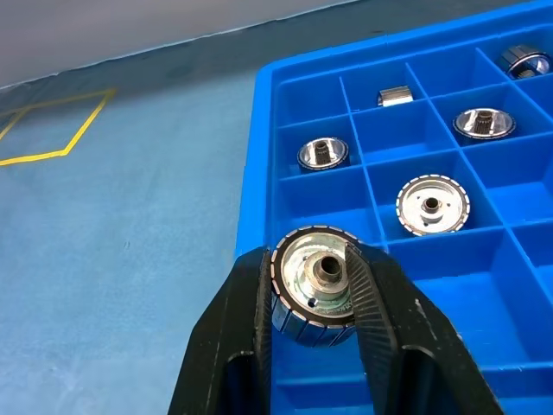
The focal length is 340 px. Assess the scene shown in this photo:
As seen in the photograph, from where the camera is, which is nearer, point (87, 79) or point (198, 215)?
point (198, 215)

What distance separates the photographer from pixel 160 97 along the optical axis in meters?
0.41

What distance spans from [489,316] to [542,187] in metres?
0.09

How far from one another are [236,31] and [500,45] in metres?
0.39

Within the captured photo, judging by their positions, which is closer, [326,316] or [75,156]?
[326,316]

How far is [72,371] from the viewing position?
18.5 centimetres

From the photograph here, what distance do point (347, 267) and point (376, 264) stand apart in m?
0.02

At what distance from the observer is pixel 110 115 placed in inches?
15.77

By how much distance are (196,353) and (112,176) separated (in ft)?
0.94

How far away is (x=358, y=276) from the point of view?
87 millimetres

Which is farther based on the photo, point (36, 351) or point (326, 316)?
point (36, 351)

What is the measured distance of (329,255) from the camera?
0.10 m

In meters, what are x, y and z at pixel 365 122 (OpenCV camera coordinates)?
(0.060, -0.059, 0.226)

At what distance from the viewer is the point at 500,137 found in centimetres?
19.8

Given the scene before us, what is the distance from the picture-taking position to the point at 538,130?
0.19 metres

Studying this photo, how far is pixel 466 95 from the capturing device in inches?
8.38

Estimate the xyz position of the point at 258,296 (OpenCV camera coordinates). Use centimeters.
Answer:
(-0.4, 1.9, 7.4)

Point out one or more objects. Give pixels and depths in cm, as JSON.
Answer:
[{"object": "roller", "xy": [315, 281], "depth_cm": 9.9}]
